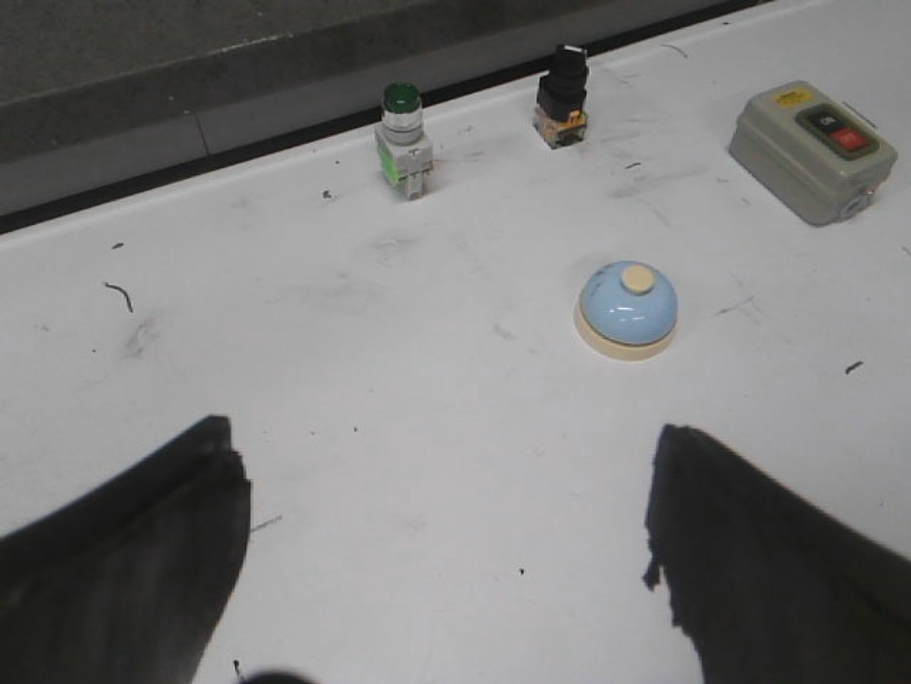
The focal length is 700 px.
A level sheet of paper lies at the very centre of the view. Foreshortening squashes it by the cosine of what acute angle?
Roughly 34 deg.
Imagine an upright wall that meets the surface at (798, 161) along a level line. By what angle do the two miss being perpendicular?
Roughly 85 deg.
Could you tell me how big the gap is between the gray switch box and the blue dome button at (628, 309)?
Roughly 14.5 cm.
